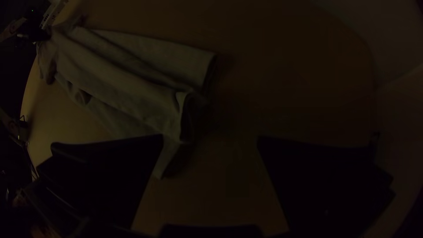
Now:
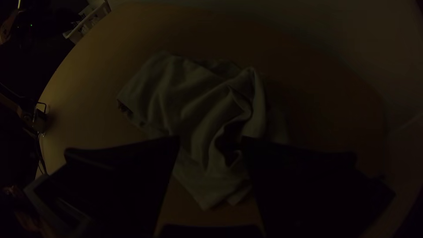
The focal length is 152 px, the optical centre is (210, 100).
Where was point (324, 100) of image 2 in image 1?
[277, 40]
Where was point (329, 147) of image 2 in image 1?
[289, 101]
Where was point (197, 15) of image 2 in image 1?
out of view
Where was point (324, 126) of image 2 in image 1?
[277, 73]
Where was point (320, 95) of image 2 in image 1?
[270, 34]
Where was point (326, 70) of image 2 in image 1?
[280, 6]
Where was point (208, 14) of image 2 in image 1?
out of view
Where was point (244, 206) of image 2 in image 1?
[174, 181]
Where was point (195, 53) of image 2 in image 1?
[122, 19]
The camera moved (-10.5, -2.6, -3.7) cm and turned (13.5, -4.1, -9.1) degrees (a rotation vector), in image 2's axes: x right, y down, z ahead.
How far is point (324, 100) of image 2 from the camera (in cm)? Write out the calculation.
In image 1: (277, 40)
Lens distortion: too large to triangulate
Depth ~ 24.4 cm
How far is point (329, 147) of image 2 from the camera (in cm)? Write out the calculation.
In image 1: (289, 101)
Lens distortion: too large to triangulate
Depth ~ 20.2 cm
